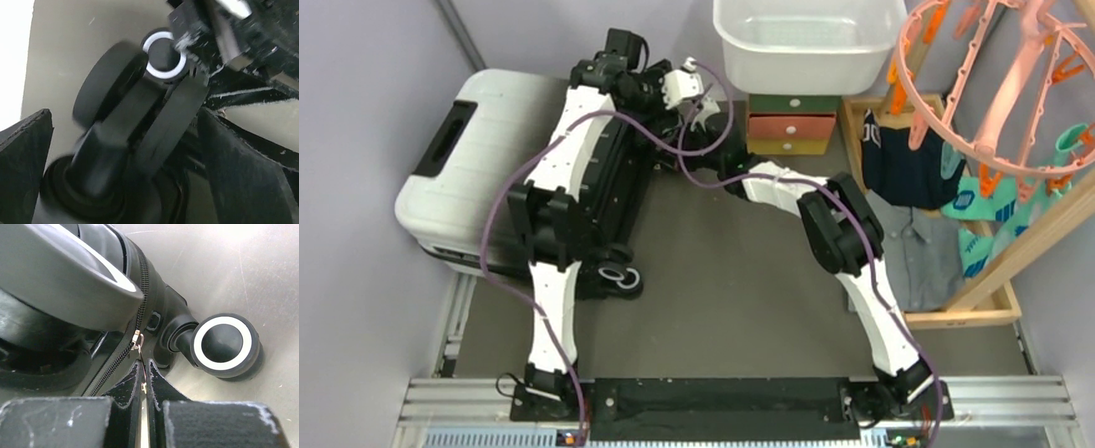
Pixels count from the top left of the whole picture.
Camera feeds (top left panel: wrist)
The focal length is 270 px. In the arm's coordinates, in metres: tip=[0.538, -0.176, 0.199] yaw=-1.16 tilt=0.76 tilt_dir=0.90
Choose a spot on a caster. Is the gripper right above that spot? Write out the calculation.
Caster: pixel (106, 83)
Spot straight below the gripper: (124, 111)
Gap right in the image ≈ -0.007 m
Gap up in the image ≈ 0.017 m
Image right, in the arm's axes = (cos(yaw), sin(yaw)) = (cos(-1.16), sin(-1.16)) = (0.399, -0.917)
Image up, in the arm's axes = (-sin(yaw), cos(yaw)) = (0.917, 0.399)
Move = gap right × image right + gap up × image up = -0.007 × (0.399, -0.917) + 0.017 × (0.917, 0.399) = (0.013, 0.013) m
Goal = tip + move = (0.538, -0.176) + (0.013, 0.013) = (0.551, -0.163) m
Length of the move = √(0.013² + 0.013²) = 0.018 m
Lined up (within 0.02 m)? 0.018 < 0.02, so yes
